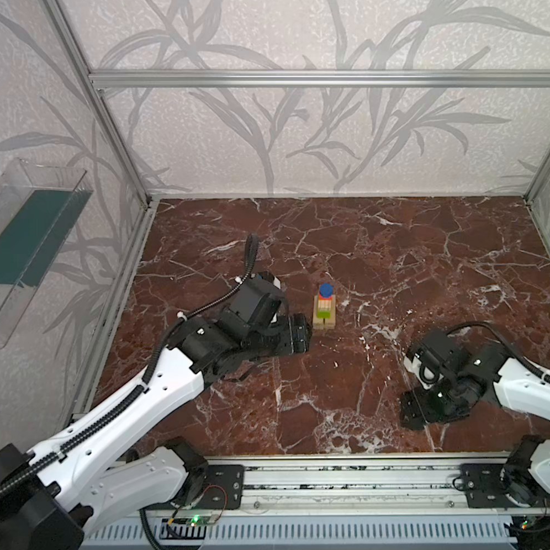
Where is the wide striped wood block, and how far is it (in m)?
(324, 305), 0.922 m
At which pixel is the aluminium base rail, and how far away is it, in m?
(382, 487), 0.765 m
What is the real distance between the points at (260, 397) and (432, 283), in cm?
50.8
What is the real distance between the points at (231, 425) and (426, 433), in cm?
39.5
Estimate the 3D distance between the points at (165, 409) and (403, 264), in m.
0.731
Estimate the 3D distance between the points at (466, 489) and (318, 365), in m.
0.363
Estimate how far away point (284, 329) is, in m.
0.684
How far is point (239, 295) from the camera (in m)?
0.587
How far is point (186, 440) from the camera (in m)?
0.698
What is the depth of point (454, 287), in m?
1.038
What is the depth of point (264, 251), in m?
1.114
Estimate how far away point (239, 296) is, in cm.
58.6
